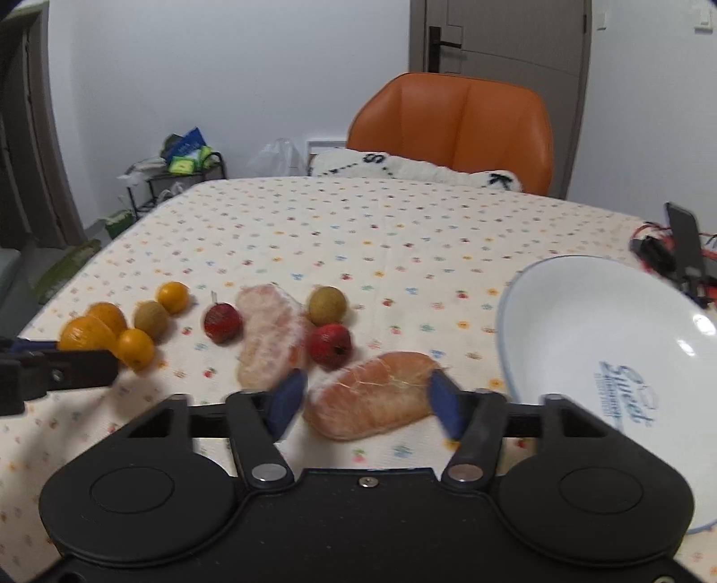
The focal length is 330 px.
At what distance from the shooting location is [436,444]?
0.148 m

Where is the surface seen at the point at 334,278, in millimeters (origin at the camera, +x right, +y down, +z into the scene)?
(-26, -14, 254)

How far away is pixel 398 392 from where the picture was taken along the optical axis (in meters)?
0.154

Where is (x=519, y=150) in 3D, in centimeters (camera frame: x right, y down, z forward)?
(30.3, -29.2, 57.8)

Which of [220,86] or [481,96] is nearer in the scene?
[481,96]

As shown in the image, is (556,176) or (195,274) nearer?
(195,274)

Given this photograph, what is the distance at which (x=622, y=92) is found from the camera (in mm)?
865

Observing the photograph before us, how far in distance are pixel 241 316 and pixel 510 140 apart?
0.641m

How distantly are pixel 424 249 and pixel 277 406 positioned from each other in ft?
0.728

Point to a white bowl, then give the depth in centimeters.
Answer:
(583, 323), 19.7 centimeters

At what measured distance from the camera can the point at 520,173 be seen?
0.578 metres

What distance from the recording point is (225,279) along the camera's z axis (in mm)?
254

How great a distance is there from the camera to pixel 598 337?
0.190m

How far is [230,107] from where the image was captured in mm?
1468

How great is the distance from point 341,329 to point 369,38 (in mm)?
1582

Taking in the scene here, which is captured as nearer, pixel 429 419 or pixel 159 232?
pixel 429 419

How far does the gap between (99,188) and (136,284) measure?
2535 millimetres

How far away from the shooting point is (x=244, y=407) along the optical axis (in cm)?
8.4
